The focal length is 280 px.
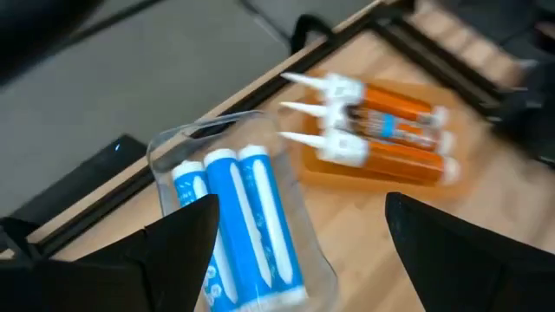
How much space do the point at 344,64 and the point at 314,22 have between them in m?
0.11

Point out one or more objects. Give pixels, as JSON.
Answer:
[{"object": "clear bin", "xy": [199, 130]}]

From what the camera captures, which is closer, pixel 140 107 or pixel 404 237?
pixel 404 237

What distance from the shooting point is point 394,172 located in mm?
411

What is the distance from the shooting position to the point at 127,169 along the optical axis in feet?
1.37

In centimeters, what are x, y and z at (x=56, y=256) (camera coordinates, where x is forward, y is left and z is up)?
(37.1, 29.8, -13.0)

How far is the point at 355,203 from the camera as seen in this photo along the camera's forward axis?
438 millimetres

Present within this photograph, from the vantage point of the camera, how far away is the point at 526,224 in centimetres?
46.1

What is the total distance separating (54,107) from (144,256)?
176.3 cm

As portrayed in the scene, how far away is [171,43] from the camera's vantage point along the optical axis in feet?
5.36

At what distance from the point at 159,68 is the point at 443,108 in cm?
151.0

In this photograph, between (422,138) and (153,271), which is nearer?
(153,271)

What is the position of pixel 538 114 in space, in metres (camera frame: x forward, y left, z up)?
(0.491, -0.458, 0.078)

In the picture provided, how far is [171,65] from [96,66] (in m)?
0.40

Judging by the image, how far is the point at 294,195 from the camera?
437 millimetres

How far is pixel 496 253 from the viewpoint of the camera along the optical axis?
61mm

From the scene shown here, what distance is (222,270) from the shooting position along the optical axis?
335 mm

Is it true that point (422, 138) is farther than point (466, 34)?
No
